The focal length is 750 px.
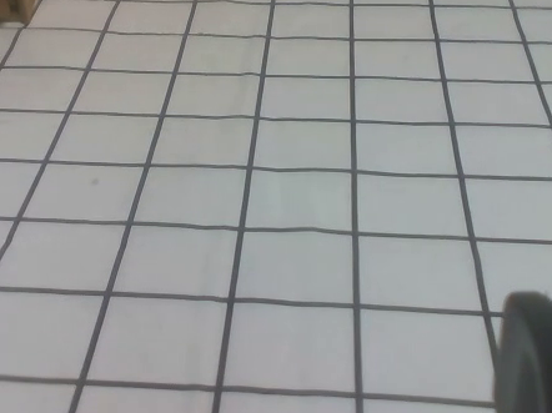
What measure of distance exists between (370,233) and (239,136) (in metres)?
0.09

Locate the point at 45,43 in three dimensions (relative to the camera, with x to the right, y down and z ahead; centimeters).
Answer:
(-13.2, -9.4, 43.2)

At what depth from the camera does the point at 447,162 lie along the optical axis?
1.148 feet

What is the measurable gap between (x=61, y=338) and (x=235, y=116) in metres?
0.15

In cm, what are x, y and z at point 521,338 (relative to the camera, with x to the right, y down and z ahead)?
(3.4, 1.8, 10.6)

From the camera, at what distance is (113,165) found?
352 millimetres

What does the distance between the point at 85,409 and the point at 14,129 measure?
0.17 meters

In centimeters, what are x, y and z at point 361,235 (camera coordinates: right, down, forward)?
(3.6, 1.2, 31.6)

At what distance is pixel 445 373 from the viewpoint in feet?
0.87

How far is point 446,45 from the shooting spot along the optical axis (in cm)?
42.4

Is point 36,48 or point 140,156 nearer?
point 140,156

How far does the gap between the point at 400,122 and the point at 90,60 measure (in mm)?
175

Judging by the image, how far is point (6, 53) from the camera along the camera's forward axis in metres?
0.42

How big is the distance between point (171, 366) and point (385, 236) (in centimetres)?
10.5

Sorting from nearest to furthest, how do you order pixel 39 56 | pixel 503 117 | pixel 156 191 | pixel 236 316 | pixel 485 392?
pixel 485 392 → pixel 236 316 → pixel 156 191 → pixel 503 117 → pixel 39 56

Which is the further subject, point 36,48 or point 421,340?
point 36,48

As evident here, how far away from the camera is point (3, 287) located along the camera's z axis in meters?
0.30

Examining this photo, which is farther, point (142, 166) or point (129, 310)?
point (142, 166)

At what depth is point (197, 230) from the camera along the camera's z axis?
320 mm

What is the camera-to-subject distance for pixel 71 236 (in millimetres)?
317

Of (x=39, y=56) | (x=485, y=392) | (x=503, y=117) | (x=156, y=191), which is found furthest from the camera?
(x=39, y=56)

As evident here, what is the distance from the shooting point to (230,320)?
0.931 ft

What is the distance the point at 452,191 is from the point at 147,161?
5.52 inches
